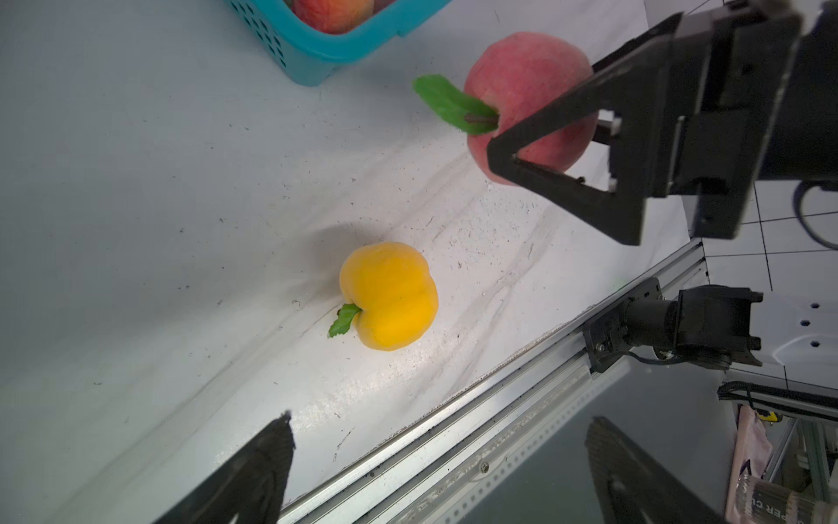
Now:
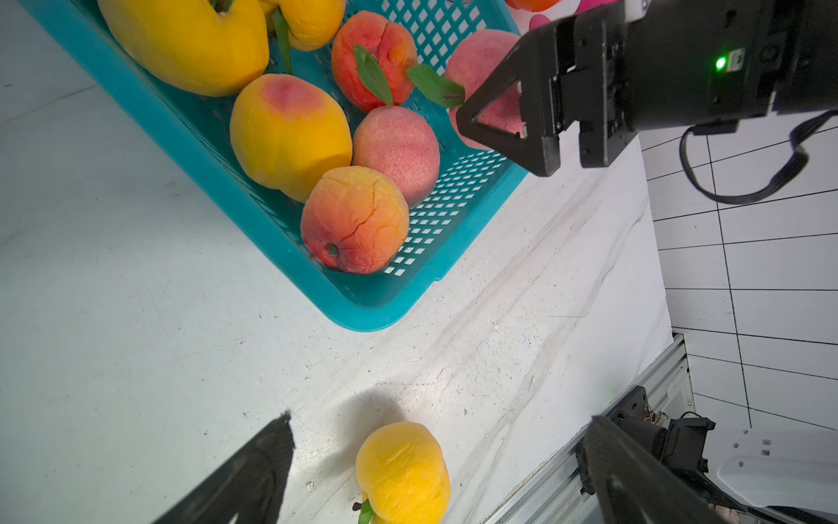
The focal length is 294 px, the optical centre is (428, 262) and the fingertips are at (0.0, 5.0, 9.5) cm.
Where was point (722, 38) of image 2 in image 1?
out of view
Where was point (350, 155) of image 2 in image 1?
out of view
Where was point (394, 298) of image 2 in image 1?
[350, 31]
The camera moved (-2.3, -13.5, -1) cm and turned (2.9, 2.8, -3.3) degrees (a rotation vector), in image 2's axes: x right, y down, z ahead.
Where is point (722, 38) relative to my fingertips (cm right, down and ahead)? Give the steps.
In image 1: out of view, so can't triangulate
Depth ≈ 11.8 cm
Right of the camera ≈ 11.8 cm
Down from the camera ≈ -8.5 cm
Offset = (right, down, depth) − fingertips = (11.8, -8.5, 11.8) − (0.0, 5.0, 9.5) = (11.8, -13.5, 2.3) cm
Between the fingers? no
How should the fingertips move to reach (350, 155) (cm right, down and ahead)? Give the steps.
In image 1: out of view, so can't triangulate
Depth ≈ 21.4 cm
Right of the camera ≈ -5.7 cm
Down from the camera ≈ -7.3 cm
Offset = (right, down, depth) − fingertips = (-5.7, -7.3, 21.4) − (0.0, 5.0, 9.5) = (-5.7, -12.3, 11.9) cm
Between the fingers? no
